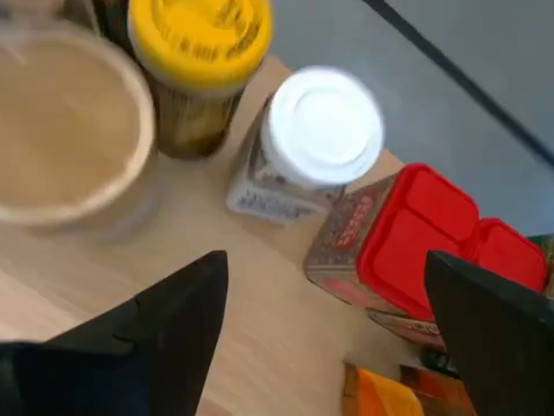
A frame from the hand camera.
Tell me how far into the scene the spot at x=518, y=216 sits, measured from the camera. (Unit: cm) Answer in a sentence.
Measured from the camera, the spot at x=518, y=216 is 144.7 cm away.

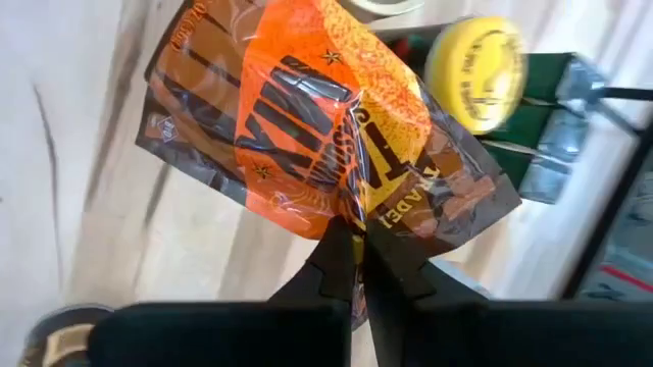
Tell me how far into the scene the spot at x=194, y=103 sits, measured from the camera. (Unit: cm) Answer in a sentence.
Measured from the camera, the spot at x=194, y=103 is 10.1 cm away.

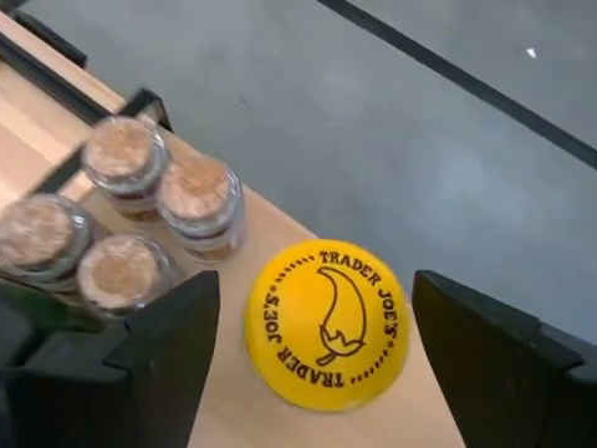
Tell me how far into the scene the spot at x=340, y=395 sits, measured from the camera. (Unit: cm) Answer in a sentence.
Measured from the camera, the spot at x=340, y=395 is 10.5 cm away.

